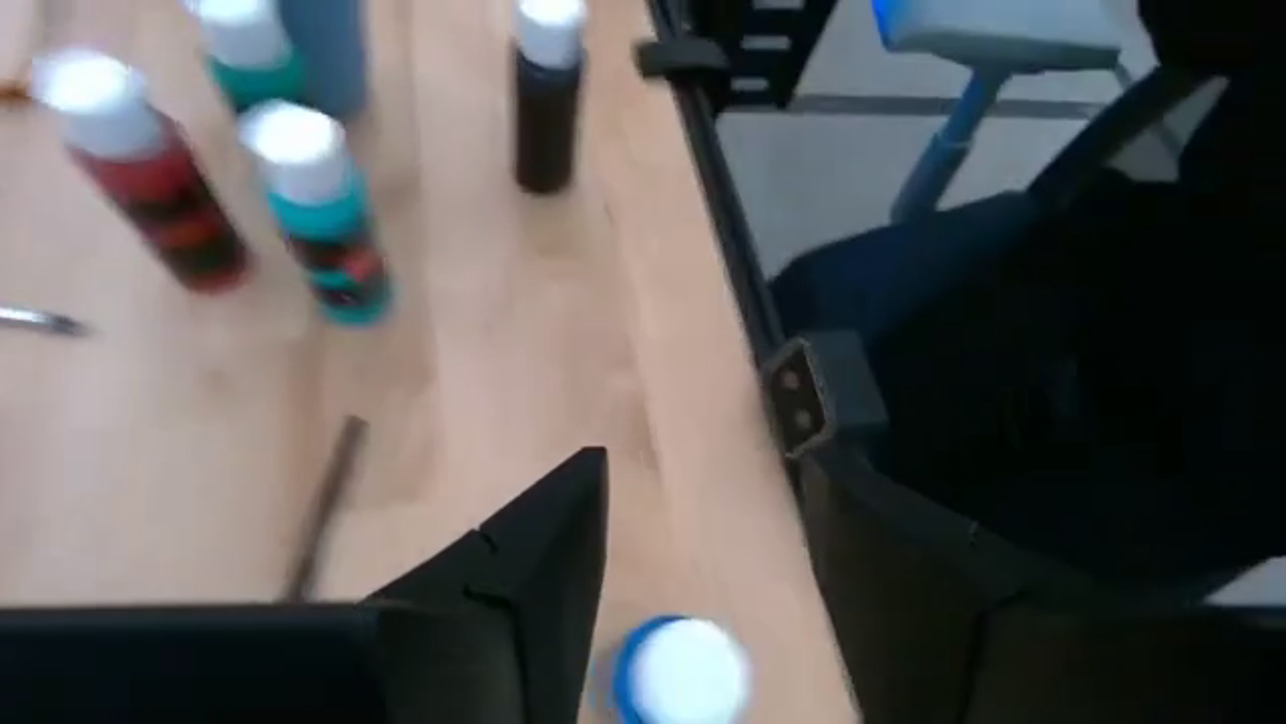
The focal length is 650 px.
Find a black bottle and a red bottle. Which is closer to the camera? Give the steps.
Black bottle: pixel (555, 77), depth ≈ 28.0 cm
Red bottle: pixel (127, 143), depth ≈ 21.8 cm
Comparison: 21.8 < 28.0
Closer: red bottle
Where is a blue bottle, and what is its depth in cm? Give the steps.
Pixel: (292, 137)
Endpoints: (282, 228), (364, 194)
Size in the image = √((364 − 282)² + (228 − 194)²) = 89 px
Actual size ≈ 3.1 cm
Depth = focal length × actual size ÷ size in the image = 650 × 3.1 ÷ 89 = 22.6 cm
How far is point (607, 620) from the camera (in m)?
0.26
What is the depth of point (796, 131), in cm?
159.3
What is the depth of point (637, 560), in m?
0.27
